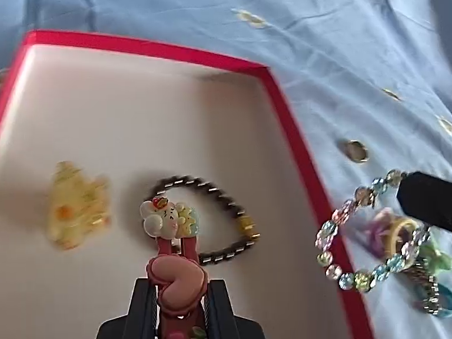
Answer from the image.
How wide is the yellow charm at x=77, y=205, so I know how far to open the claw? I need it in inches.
Close to 1.3 inches.
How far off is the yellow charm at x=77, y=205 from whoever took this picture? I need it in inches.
Looks like 7.1 inches.
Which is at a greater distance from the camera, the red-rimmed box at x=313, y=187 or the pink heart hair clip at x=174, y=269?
The red-rimmed box is the more distant one.
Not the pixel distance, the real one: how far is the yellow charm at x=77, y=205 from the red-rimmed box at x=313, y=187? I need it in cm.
~15.6 centimetres
